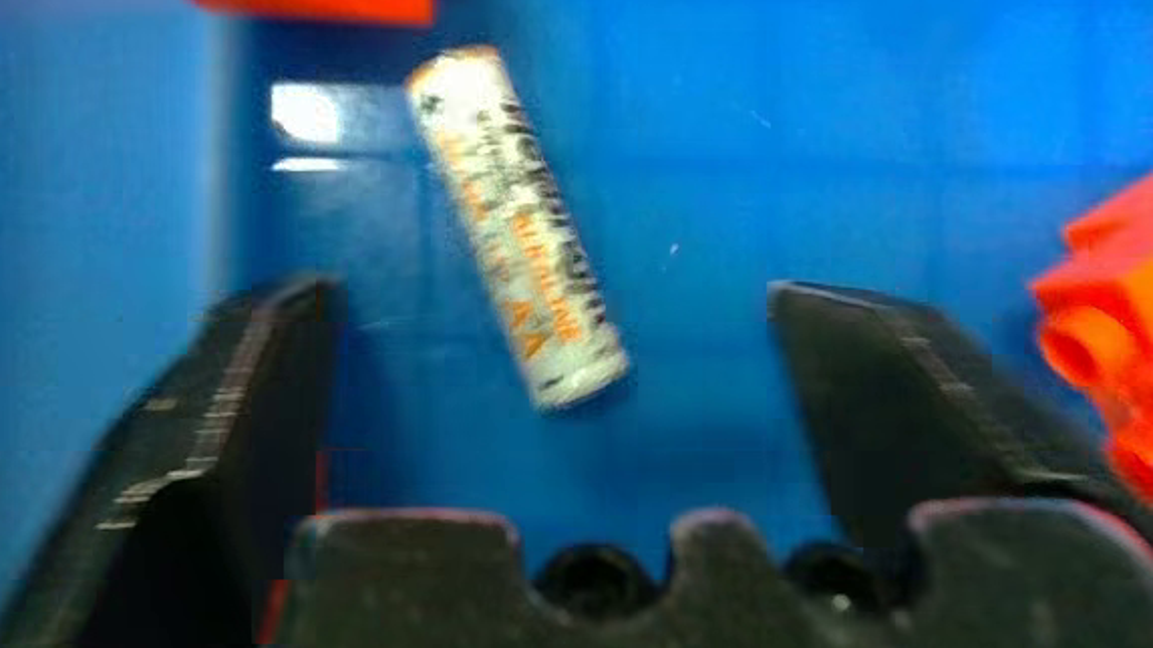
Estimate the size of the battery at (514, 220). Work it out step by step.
True span ≈ 5.1 cm
Edges: (445, 52), (587, 396)
Apparent span = √((587 − 445)² + (396 − 52)²) = 372 px
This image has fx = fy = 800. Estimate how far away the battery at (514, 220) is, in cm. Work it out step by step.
Depth = focal length × true span ÷ apparent span = 800 × 5.1 ÷ 372 = 11.0 cm
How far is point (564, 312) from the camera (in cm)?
10.8
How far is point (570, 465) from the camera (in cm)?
11.2
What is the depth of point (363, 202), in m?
0.113
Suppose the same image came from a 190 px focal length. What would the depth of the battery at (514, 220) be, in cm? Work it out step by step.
Depth = focal length × true span ÷ apparent span = 190 × 5.1 ÷ 372 = 2.6 cm
